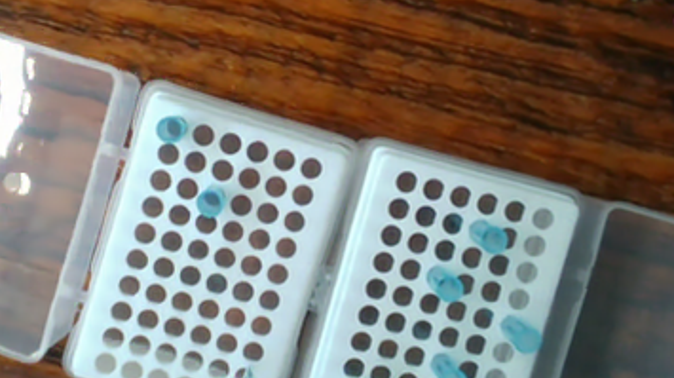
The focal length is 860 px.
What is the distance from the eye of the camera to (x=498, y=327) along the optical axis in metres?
0.334

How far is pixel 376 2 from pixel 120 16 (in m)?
0.112

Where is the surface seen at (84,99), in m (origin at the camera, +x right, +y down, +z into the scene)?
(-0.110, -0.039, 0.364)

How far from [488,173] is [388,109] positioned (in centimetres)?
6.2

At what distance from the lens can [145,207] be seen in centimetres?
31.8

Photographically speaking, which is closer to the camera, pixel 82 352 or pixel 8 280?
pixel 82 352

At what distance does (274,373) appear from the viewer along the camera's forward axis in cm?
32.8

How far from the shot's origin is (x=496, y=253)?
0.329 m

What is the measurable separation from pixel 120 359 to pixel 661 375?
0.781ft

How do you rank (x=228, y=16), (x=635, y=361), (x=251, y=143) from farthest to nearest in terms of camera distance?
(x=635, y=361)
(x=228, y=16)
(x=251, y=143)

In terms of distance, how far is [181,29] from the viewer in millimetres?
367

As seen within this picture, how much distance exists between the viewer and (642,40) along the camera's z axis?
0.384 meters

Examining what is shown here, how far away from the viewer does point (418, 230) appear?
327mm

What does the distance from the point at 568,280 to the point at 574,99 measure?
86 mm

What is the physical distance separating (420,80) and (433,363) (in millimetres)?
123

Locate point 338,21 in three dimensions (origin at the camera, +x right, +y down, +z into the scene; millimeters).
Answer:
(1, -73, 373)

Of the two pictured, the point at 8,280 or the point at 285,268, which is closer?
the point at 285,268

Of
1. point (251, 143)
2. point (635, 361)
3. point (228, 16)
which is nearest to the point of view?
point (251, 143)

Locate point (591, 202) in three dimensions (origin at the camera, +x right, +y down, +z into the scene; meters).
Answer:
(0.099, 0.005, 0.347)

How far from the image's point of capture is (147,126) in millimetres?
313

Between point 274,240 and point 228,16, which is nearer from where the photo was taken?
point 274,240

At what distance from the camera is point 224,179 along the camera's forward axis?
319 millimetres

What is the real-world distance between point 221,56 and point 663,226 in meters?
0.208
